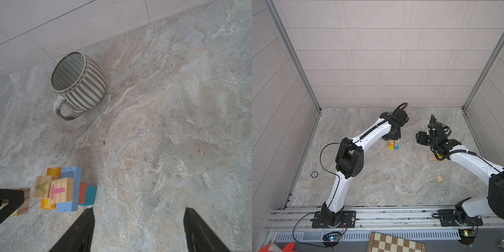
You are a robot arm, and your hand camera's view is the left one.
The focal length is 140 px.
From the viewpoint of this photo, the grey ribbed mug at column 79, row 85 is 11 inches away.
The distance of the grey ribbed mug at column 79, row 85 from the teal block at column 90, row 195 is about 7 inches.
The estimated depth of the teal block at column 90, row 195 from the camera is 10 inches.
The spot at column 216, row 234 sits 7 inches from the camera.
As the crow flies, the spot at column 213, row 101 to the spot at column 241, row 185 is 5 inches.
